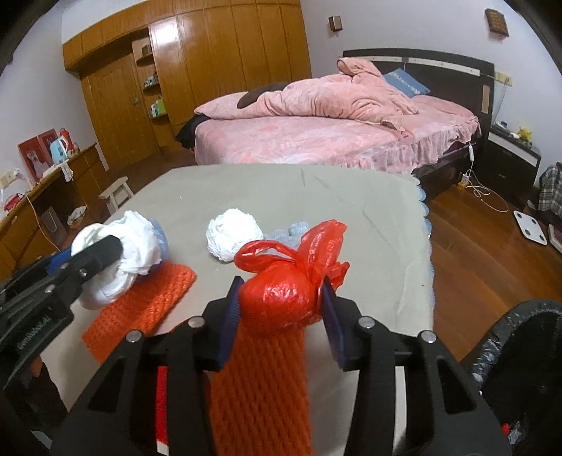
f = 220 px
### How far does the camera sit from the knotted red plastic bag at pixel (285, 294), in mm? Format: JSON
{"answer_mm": 104}

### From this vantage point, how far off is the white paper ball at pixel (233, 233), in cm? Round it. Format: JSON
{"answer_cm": 21}

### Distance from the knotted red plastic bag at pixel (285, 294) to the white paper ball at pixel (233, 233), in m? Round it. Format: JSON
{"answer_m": 0.12}

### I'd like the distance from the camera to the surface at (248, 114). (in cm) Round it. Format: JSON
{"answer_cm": 109}

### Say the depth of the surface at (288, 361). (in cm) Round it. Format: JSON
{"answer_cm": 13}

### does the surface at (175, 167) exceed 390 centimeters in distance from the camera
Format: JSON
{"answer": false}

